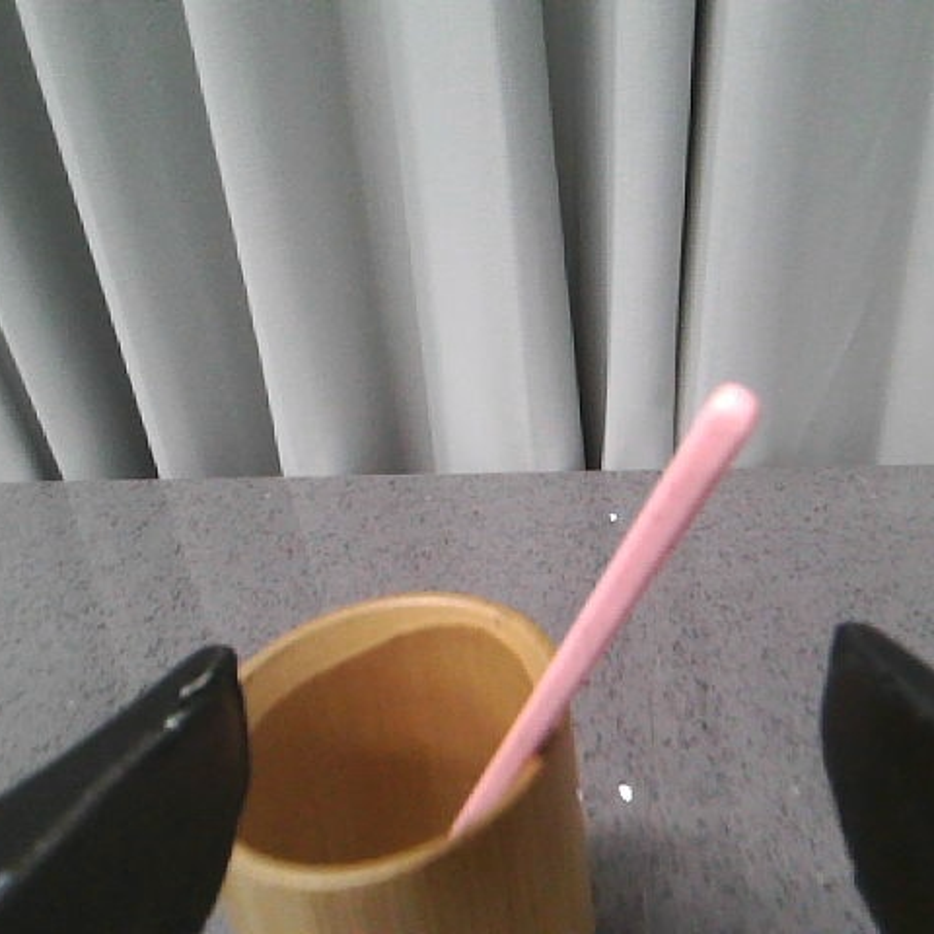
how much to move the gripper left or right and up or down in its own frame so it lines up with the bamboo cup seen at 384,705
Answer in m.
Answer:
0.038 to the left, then 0.074 down
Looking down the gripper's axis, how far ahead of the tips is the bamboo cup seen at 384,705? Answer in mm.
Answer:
103
